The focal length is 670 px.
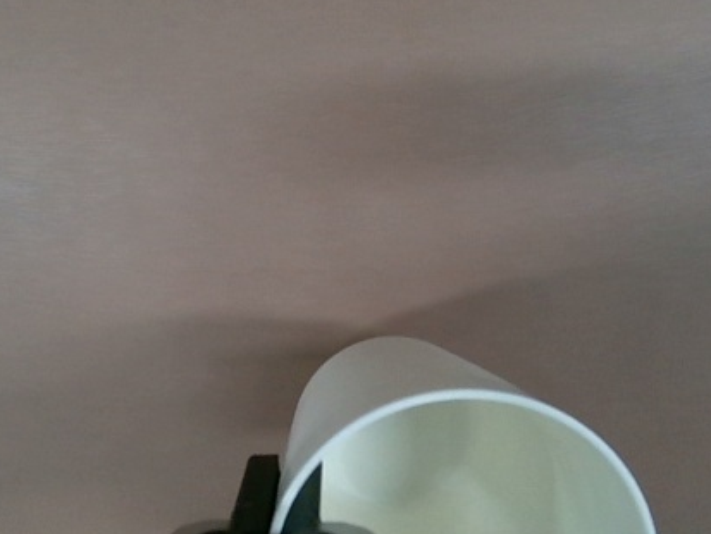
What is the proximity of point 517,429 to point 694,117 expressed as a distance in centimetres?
12.2

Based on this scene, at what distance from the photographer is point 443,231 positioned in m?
0.22

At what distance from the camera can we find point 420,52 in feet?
0.70

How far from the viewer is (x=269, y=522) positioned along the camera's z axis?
0.13m

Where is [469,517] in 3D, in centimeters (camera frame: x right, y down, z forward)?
(3.2, 7.2, 19.2)

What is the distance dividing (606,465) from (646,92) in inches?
5.43

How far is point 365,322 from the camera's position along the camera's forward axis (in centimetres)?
22.7

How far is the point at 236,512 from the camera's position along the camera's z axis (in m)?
0.13

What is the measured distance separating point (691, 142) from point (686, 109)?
0.036 feet

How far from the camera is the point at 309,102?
21.4 centimetres

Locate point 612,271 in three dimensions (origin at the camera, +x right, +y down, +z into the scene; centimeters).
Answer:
(8.7, 0.1, 23.1)

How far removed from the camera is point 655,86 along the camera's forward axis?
0.22 meters

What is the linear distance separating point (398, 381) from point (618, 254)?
0.407 ft

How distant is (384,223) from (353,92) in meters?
0.04

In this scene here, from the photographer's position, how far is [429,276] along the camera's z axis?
0.23 meters

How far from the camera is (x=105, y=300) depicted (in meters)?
0.22

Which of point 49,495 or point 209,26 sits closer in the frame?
point 209,26

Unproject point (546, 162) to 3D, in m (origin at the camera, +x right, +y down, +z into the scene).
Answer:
(0.063, -0.034, 0.223)

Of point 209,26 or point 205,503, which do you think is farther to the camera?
point 205,503

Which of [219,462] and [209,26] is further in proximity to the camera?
[219,462]

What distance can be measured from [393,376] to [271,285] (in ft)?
0.28
